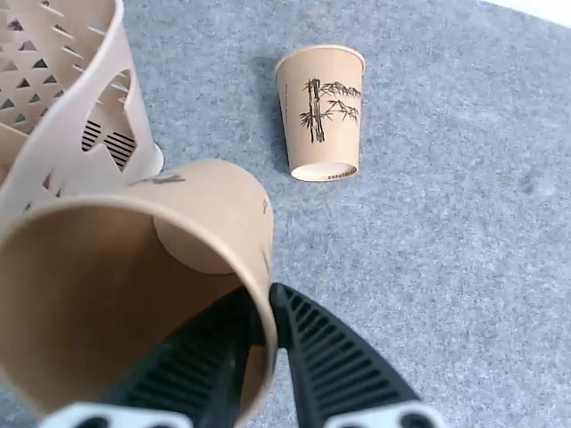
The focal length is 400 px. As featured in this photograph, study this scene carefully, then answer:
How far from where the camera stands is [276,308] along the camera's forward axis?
0.385ft

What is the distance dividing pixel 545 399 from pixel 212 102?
14.47 inches

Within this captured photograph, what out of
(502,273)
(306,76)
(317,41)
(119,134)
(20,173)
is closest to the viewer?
(20,173)

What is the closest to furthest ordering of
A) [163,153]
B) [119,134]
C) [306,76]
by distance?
[119,134]
[306,76]
[163,153]

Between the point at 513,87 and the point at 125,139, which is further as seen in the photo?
the point at 513,87

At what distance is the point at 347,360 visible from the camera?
9.4 centimetres

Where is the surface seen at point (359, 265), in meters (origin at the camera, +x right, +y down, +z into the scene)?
(0.051, 0.041, 0.326)

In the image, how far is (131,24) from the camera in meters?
0.351

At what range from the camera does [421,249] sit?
343 mm

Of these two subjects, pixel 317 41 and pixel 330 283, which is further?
pixel 317 41

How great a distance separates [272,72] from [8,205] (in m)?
0.257

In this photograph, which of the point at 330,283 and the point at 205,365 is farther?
the point at 330,283

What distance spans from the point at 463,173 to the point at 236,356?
32.9cm

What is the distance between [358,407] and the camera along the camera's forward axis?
8.0 cm

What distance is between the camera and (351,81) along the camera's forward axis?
0.301m

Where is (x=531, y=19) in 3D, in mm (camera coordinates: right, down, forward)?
(261, -217, 446)

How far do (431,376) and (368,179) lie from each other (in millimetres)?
166

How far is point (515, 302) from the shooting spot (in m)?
0.345

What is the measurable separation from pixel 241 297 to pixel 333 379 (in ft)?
0.137

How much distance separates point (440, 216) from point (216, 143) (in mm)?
204

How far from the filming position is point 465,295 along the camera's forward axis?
1.108ft

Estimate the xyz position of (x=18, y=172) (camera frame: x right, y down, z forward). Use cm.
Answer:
(-10.8, -1.6, 15.6)

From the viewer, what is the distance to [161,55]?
348mm
